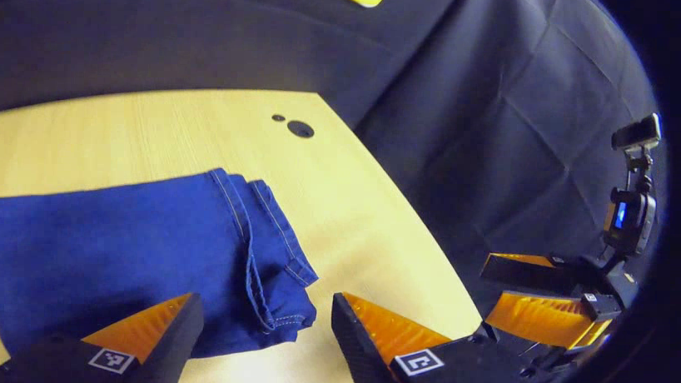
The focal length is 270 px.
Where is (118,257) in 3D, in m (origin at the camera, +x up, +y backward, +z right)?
(-0.082, -0.194, -0.219)

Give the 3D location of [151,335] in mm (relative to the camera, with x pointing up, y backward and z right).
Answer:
(-71, -75, -73)

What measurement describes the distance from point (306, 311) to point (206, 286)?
118 mm

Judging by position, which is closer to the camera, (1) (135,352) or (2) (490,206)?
(1) (135,352)

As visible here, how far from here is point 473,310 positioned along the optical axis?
0.502 metres

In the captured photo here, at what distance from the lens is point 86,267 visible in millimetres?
164

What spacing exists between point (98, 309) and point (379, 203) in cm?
47.5

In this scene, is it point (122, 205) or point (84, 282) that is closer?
point (84, 282)

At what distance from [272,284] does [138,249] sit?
0.512 feet

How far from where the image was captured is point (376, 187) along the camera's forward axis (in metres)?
0.534

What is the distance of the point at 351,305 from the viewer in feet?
0.442

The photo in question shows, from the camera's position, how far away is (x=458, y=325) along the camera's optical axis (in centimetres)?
44.4

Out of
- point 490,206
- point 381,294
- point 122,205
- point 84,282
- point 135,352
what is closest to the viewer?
point 135,352

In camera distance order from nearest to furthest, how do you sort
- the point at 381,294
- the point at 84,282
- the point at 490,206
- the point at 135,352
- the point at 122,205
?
the point at 135,352 < the point at 84,282 < the point at 122,205 < the point at 381,294 < the point at 490,206

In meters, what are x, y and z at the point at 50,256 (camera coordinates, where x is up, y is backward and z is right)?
(-0.083, -0.138, -0.282)

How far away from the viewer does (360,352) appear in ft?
0.310

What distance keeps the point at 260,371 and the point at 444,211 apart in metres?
0.695

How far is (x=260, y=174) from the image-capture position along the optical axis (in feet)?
1.233

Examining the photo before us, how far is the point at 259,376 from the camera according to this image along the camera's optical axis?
204 mm

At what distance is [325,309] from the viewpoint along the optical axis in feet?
1.009

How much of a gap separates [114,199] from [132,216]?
1.33 inches

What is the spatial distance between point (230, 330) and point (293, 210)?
0.675ft

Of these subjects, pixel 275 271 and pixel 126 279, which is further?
pixel 275 271
